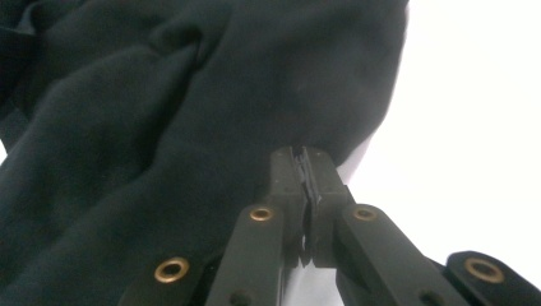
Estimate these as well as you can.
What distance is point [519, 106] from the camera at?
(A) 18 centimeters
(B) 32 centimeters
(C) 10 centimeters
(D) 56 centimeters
(A)
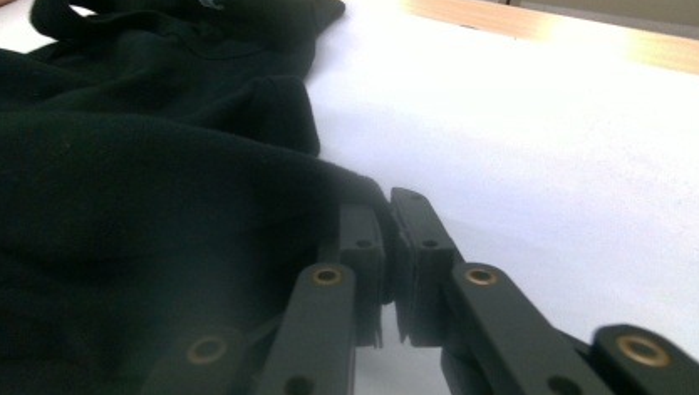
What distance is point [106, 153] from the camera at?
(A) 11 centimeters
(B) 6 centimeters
(A)
